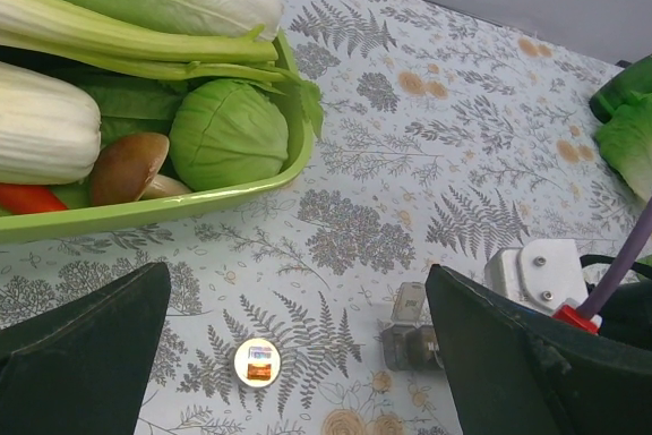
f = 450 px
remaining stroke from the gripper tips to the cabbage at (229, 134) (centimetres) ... 17.7
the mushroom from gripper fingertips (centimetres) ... 21.2
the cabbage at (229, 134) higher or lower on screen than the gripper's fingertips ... higher
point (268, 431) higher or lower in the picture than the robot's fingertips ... lower
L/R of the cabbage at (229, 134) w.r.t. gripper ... left
